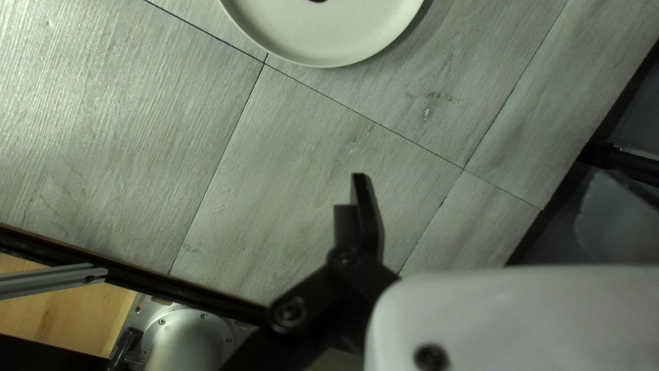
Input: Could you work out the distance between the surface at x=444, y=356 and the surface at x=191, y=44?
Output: Straight line: 42.3 cm.
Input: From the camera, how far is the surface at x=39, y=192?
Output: 43.1 cm.
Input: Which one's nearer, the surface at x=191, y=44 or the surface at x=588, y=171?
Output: It looks like the surface at x=191, y=44 is nearer.
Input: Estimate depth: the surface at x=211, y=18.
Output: Somewhere near 40.4 cm.
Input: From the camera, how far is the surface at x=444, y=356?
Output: I'd estimate 6.9 cm.
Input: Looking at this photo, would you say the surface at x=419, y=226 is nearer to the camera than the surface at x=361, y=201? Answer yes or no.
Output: No
